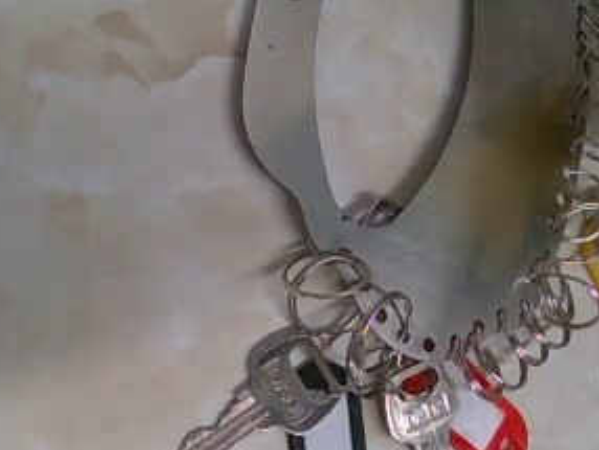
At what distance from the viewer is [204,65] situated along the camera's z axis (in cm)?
21.6

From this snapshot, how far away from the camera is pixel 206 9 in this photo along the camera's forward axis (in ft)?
0.72

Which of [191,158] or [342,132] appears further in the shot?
[342,132]

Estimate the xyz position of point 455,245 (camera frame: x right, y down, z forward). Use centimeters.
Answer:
(4.5, 0.6, 24.6)

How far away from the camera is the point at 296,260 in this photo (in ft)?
0.72

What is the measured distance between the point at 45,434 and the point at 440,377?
0.370 ft

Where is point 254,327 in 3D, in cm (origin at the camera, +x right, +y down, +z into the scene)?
(-1.2, 2.7, 21.2)

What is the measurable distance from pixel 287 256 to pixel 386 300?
32 mm

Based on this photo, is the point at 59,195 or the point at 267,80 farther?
the point at 267,80

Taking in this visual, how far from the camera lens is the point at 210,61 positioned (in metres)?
0.22

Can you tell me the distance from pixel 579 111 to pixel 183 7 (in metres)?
0.14

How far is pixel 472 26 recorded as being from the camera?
265 mm

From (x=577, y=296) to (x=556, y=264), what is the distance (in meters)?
0.01

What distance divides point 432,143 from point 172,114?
0.08 metres

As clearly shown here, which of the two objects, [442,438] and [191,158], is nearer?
[191,158]

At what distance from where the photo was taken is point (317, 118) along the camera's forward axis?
0.23 meters

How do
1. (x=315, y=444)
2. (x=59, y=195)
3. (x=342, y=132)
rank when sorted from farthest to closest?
1. (x=342, y=132)
2. (x=315, y=444)
3. (x=59, y=195)

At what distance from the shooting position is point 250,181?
0.22 metres

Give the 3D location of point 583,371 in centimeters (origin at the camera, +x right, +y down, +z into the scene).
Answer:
(9.1, 4.7, 26.9)

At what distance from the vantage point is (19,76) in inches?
7.51

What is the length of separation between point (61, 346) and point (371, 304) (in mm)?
86

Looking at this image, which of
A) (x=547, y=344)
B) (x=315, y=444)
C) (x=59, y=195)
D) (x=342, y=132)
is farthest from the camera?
(x=547, y=344)

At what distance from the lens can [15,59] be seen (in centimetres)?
19.1
